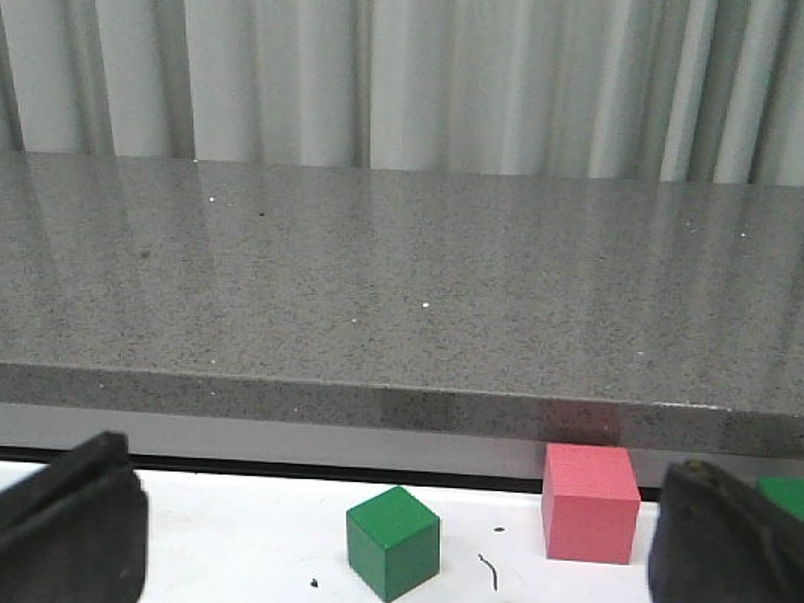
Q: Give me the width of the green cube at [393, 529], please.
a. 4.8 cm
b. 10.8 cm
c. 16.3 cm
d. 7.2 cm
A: d.
